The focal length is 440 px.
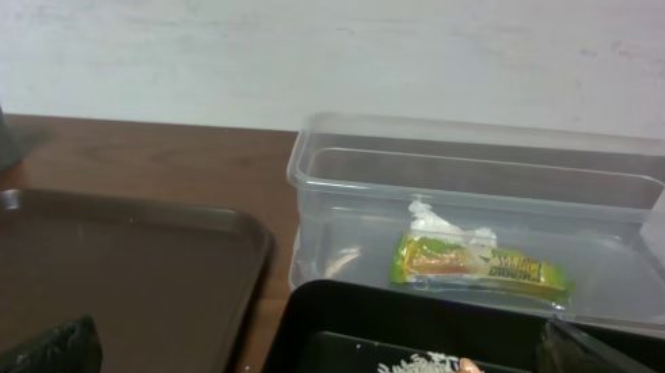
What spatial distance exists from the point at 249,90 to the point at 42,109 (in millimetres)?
313

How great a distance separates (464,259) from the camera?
12.88 inches

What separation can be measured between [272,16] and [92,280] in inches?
14.54

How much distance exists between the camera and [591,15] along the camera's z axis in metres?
0.529

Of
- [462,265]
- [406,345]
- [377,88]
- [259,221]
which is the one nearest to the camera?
[406,345]

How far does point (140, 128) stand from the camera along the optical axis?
60.3 centimetres

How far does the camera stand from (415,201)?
0.290 metres

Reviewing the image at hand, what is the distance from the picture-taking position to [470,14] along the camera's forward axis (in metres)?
0.533

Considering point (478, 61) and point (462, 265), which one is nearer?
point (462, 265)

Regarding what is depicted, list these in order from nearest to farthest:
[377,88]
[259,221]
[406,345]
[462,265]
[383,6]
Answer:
[406,345] < [462,265] < [259,221] < [383,6] < [377,88]

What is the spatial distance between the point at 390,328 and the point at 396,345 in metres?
0.013

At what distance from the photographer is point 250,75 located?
1.907 ft

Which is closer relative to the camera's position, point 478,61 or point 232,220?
point 232,220

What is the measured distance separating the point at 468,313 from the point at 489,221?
0.062m

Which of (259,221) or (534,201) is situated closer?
(534,201)

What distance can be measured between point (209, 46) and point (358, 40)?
19.2 cm

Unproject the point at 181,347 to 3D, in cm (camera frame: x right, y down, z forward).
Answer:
(-10.2, 10.9, 28.8)

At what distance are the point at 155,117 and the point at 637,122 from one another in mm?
647

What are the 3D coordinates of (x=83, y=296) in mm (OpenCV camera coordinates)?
(-190, 84, 323)

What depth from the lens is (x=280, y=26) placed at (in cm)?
54.9

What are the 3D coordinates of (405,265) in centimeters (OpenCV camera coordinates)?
(5.3, 5.8, 32.7)

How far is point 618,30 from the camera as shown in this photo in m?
0.534

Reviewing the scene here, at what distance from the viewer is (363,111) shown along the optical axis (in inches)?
23.53
